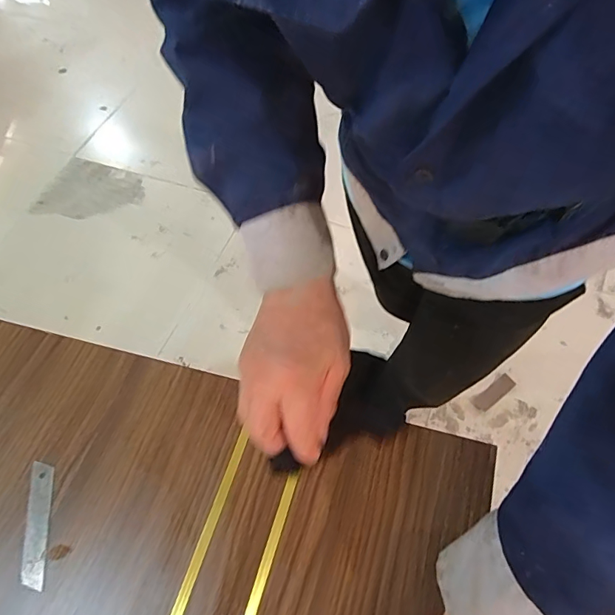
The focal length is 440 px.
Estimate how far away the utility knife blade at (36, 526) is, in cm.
34.3
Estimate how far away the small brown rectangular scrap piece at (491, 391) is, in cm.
121.6
